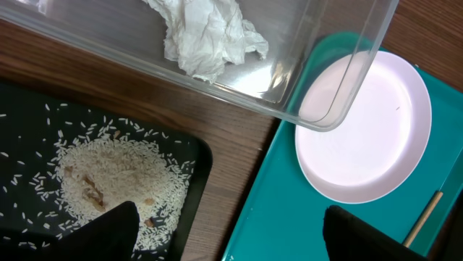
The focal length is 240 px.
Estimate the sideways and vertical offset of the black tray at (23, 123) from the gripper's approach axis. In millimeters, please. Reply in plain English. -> In the end effector's frame, pointing the fingers straight at the black tray at (23, 123) calls for a shift of 202 millimeters left and 20 millimeters down.
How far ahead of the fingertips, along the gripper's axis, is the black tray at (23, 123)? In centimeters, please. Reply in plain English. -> In the gripper's forward direction, the gap from the tips to the black tray at (23, 123) measures 13.4 centimeters.
